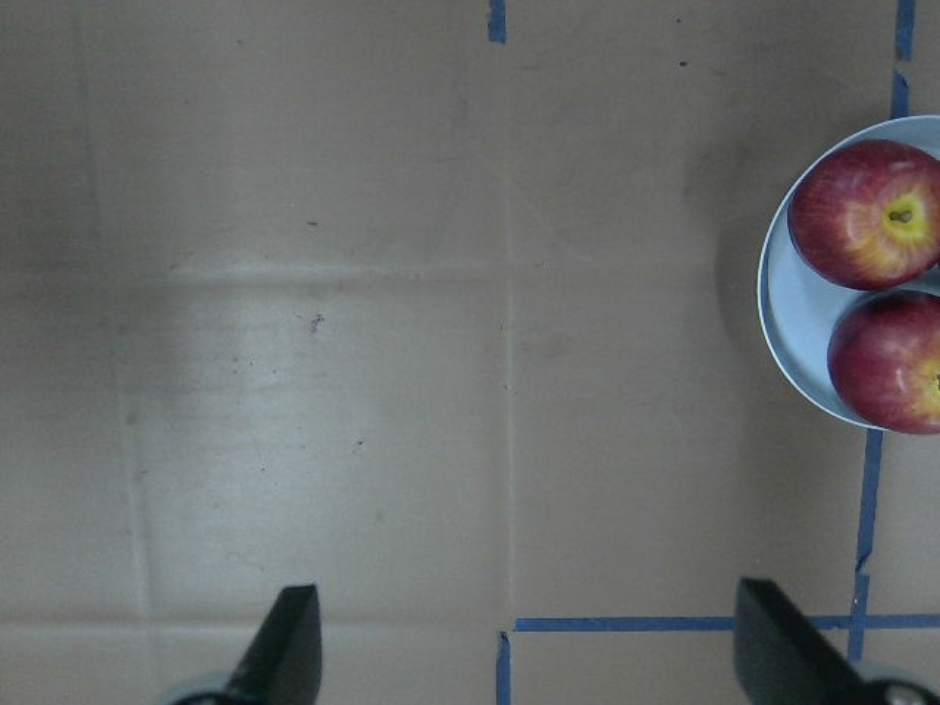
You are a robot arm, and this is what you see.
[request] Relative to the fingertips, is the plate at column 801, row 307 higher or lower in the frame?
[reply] higher
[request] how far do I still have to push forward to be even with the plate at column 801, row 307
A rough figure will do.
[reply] 25 cm
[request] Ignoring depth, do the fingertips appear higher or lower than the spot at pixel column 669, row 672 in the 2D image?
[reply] higher
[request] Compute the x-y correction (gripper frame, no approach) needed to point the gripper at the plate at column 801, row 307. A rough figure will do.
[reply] right by 18 cm, then up by 6 cm
